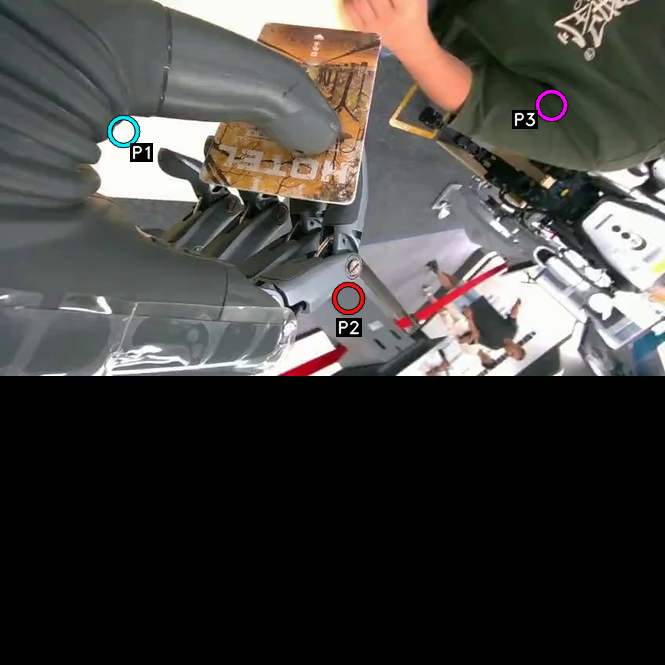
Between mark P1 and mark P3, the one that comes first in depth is mark P1.
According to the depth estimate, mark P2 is 127.1 cm from the camera.
